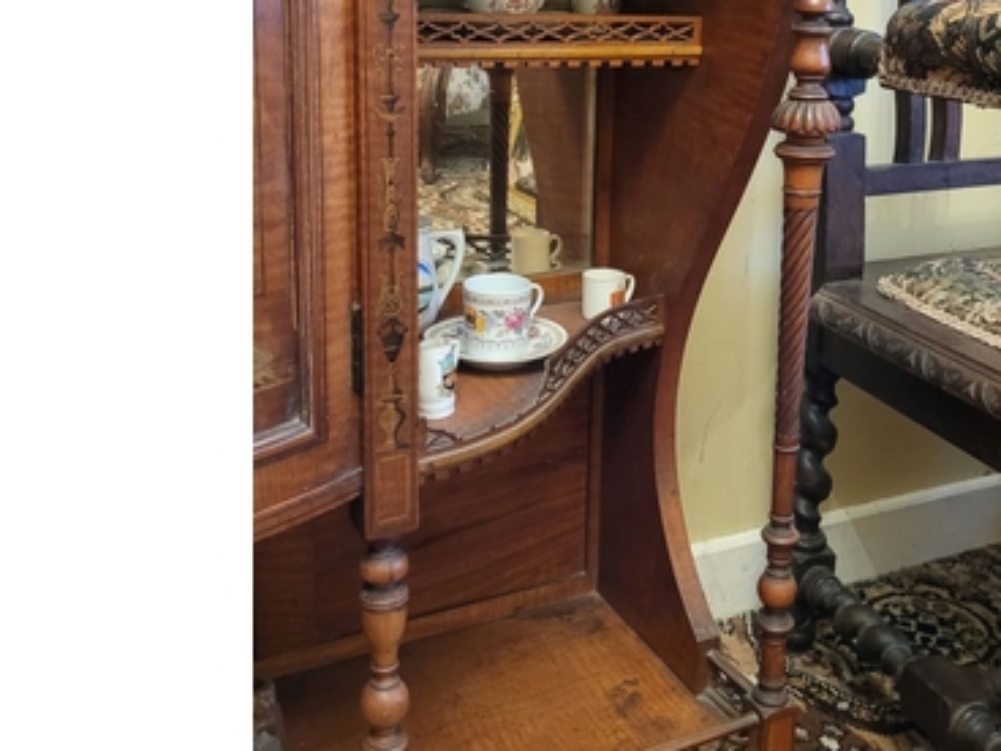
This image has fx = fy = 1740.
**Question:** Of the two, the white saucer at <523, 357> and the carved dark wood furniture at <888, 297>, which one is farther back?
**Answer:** Between the carved dark wood furniture at <888, 297> and the white saucer at <523, 357>, the one that lies farther from the camera is the carved dark wood furniture.

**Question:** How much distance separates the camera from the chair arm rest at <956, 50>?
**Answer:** Looking through the camera, the chair arm rest at <956, 50> is about 6.0 feet away.

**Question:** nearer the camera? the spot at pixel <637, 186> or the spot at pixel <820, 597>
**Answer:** In the depth comparison of the spot at pixel <637, 186> and the spot at pixel <820, 597>, the closer one is the spot at pixel <637, 186>.

